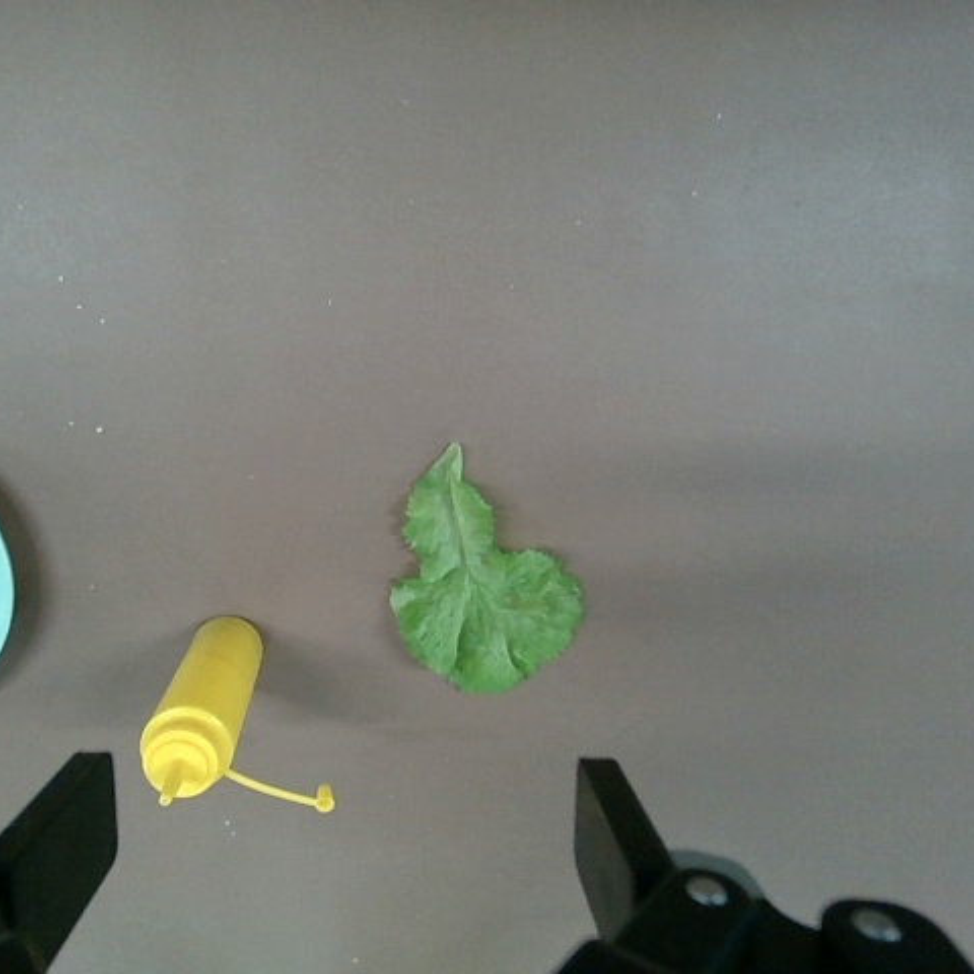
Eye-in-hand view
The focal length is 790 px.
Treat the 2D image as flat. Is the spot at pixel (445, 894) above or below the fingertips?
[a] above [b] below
[b] below
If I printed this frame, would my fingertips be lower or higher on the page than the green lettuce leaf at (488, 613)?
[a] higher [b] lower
[b] lower
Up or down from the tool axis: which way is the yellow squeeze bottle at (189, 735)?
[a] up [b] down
[b] down
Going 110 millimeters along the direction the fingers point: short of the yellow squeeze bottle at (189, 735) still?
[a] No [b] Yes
[b] Yes
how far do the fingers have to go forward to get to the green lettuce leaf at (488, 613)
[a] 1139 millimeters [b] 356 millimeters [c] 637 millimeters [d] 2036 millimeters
[b] 356 millimeters
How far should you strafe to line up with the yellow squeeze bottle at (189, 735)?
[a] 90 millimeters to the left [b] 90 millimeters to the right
[a] 90 millimeters to the left
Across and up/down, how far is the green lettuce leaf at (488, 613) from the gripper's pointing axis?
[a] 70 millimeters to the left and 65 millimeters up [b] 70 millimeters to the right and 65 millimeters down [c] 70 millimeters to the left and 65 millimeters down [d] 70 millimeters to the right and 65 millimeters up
[b] 70 millimeters to the right and 65 millimeters down
